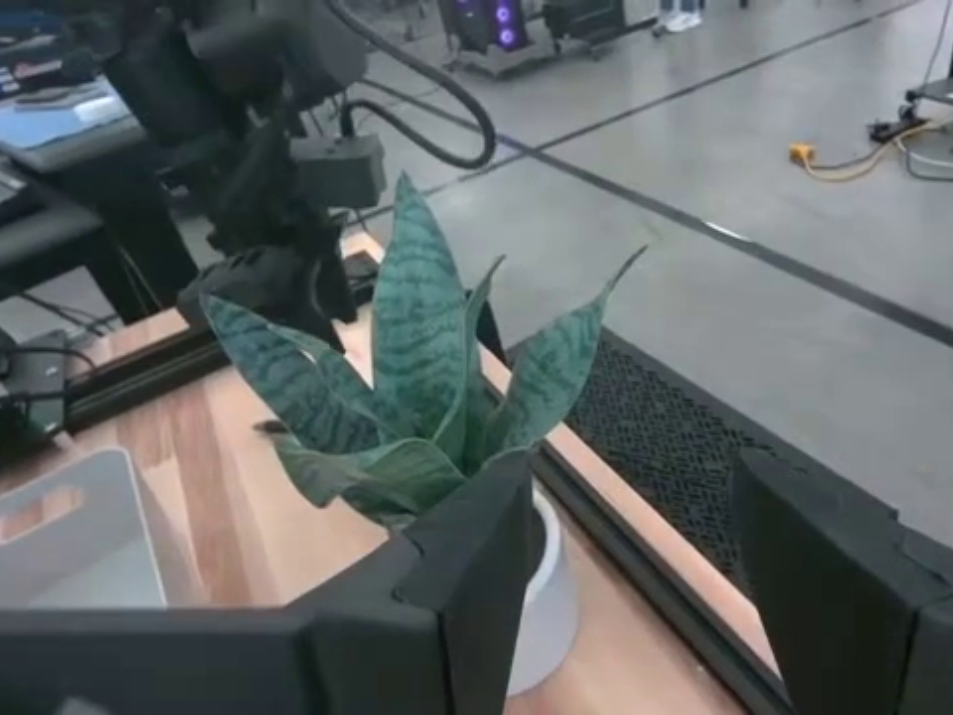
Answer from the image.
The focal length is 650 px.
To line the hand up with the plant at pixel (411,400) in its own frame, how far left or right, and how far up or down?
left by 86 millimeters, down by 70 millimeters

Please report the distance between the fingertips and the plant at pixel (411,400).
217 millimeters

